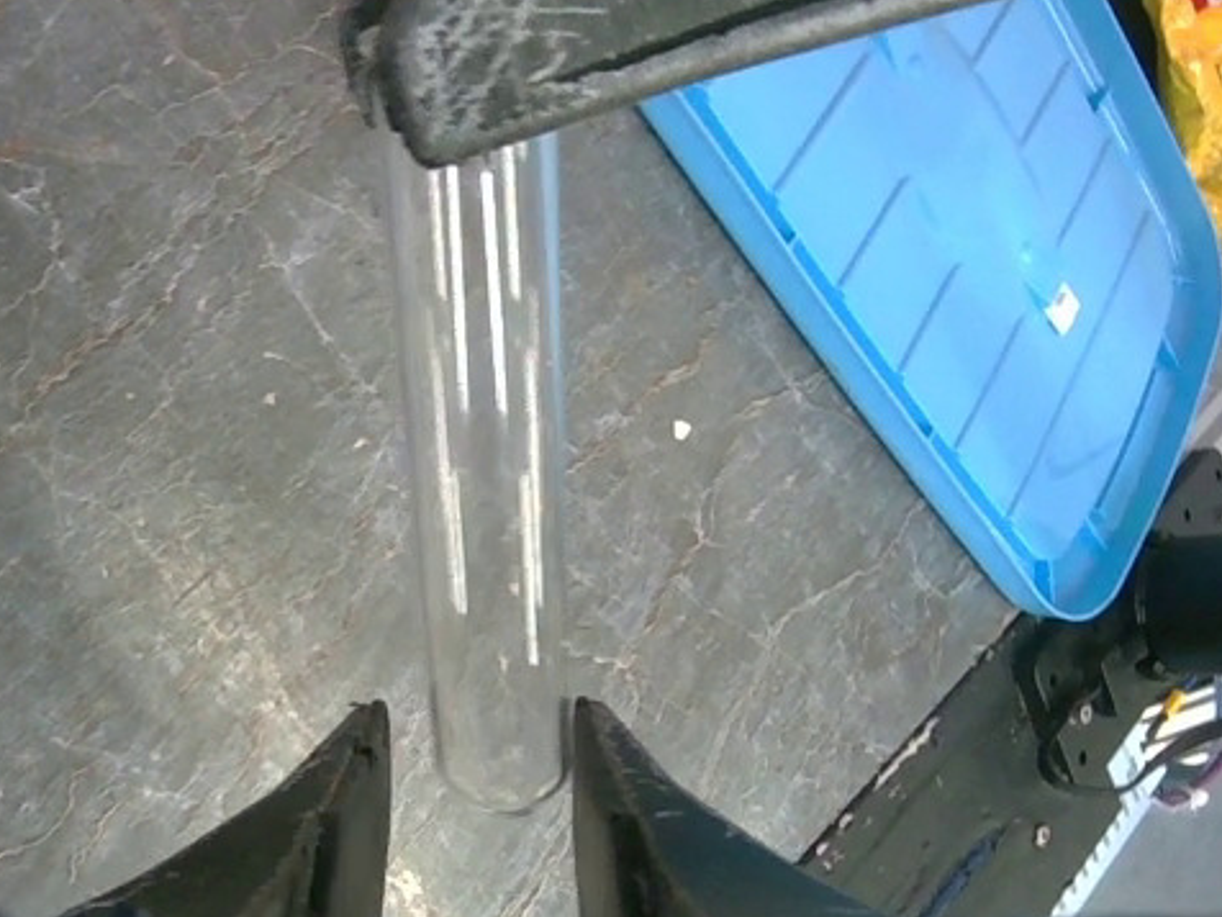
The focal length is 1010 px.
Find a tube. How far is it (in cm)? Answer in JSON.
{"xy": [473, 224], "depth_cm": 10.8}
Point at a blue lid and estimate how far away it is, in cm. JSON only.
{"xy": [958, 193], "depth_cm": 38.9}
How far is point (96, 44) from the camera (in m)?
0.231
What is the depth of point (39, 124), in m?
0.224
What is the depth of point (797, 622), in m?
0.349
